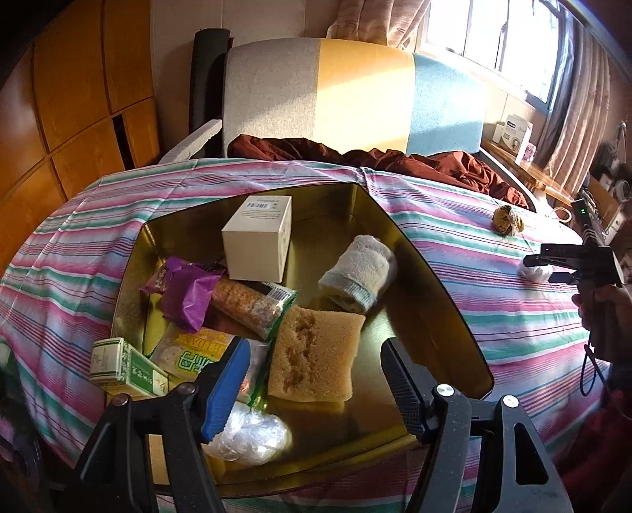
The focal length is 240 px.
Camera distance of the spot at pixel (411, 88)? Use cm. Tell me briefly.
Roughly 68.8 centimeters.
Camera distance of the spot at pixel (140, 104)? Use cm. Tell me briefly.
Roughly 71.4 centimeters.
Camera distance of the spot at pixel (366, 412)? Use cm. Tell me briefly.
Roughly 16.8 centimeters.
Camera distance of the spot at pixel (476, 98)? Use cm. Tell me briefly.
Roughly 66.4 centimeters.
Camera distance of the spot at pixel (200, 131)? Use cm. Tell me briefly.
Roughly 68.5 centimeters.
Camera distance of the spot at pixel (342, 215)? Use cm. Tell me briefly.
Roughly 31.7 centimeters.
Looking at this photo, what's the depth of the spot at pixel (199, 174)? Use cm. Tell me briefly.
That's 40.9 centimeters.
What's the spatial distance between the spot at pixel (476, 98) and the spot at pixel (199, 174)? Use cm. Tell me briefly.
About 113.6 centimeters.
